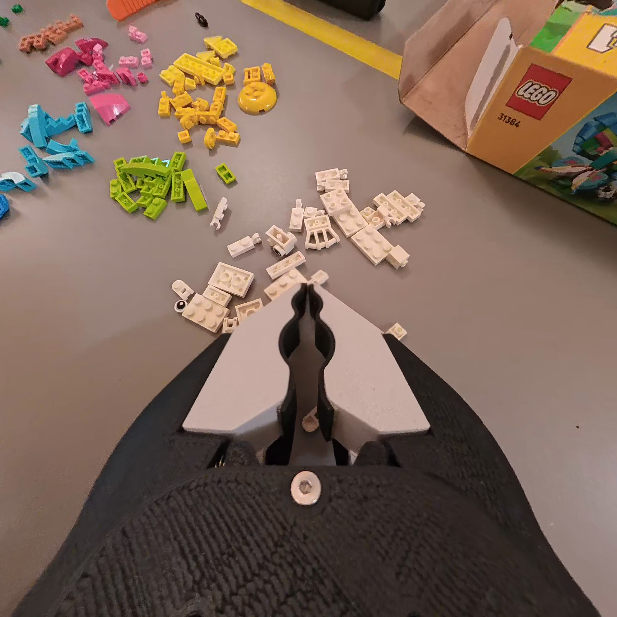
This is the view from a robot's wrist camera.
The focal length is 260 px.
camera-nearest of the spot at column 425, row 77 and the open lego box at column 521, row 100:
The open lego box at column 521, row 100.
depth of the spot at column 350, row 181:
181 millimeters.
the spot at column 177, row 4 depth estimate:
263 millimeters.
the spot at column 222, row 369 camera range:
82 millimeters.
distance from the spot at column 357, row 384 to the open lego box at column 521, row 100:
181 millimeters.
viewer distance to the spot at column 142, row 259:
172 millimeters.
